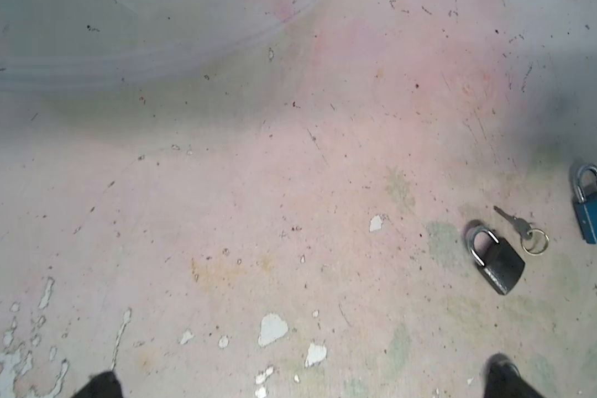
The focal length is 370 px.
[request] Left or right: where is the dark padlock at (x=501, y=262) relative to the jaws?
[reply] right
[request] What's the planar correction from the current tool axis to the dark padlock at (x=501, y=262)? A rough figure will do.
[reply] 6 in right, 4 in down
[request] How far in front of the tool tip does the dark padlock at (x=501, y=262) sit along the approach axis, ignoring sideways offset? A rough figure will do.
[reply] 7 in
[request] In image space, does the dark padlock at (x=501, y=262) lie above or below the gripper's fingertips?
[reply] above
